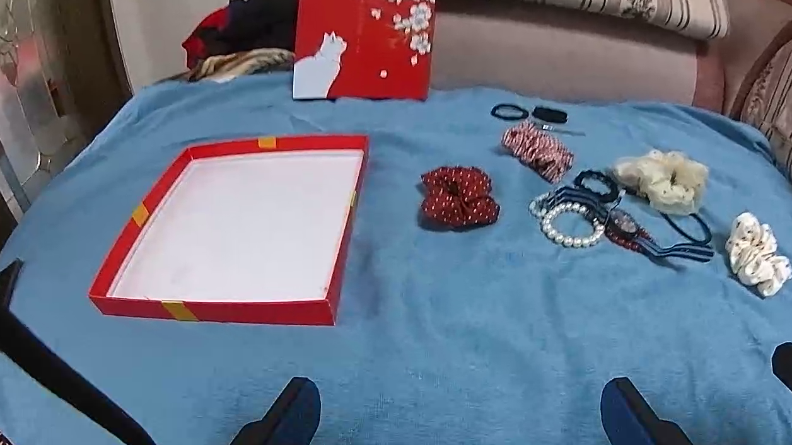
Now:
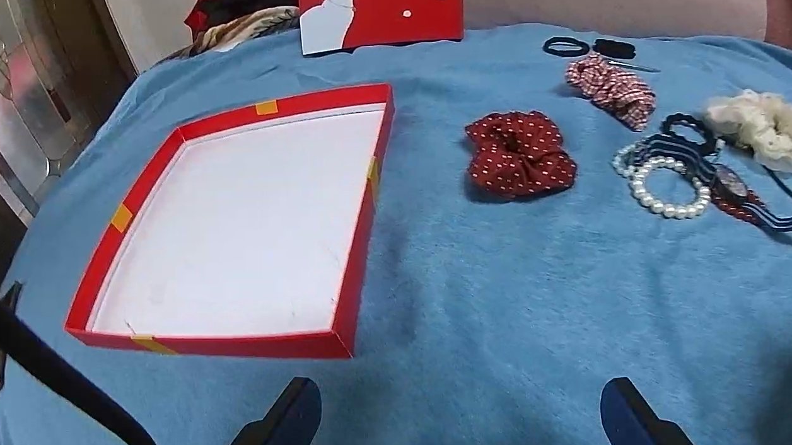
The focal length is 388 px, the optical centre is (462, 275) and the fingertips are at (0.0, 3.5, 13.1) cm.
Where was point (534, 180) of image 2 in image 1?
[467, 215]
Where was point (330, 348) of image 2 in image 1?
[320, 315]
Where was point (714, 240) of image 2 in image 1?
[603, 263]
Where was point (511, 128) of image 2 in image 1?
[454, 178]
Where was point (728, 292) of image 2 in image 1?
[609, 298]
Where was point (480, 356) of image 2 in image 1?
[424, 327]
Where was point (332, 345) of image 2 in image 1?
[323, 313]
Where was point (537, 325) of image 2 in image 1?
[464, 310]
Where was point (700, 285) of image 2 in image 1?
[587, 292]
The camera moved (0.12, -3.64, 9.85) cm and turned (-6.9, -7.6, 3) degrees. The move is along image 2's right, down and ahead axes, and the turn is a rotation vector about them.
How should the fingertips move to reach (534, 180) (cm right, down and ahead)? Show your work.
Match in image 1: (467, 215)
Lens distortion: too large to triangulate
Depth by eye ≈ 24.2 cm
Right of the camera ≈ 4.7 cm
Down from the camera ≈ -6.1 cm
From the fingertips = (right, down, depth) - fingertips = (4.7, -6.1, 24.2) - (0.0, 3.5, 13.1) = (4.7, -9.6, 11.1) cm
Between the fingers? no
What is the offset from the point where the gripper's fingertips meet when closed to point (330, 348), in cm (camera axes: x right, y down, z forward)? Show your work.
Match in image 1: (320, 315)
Lens distortion: small
With the camera's turn undone = (320, 315) rotated by (6.9, 7.6, -3) degrees = (378, 273)
Shift in y = 273 - 348 = -75 px
Pixels from centre = 273 - 275 = -2 px
Depth = (focal length · move down - pixels from centre · move ahead) / shift = (388 · (-3.64) - (-2) · 9.85) / (-75) = (-1412.32 - (-19.7)) / (-75) = -1392.62 / (-75) = 18.6 cm
Right of the camera ≈ -6.6 cm
Down from the camera ≈ 3.7 cm
From the fingertips = (right, down, depth) - fingertips = (-6.6, 3.7, 18.6) - (0.0, 3.5, 13.1) = (-6.6, 0.2, 5.5) cm
Between the fingers? no
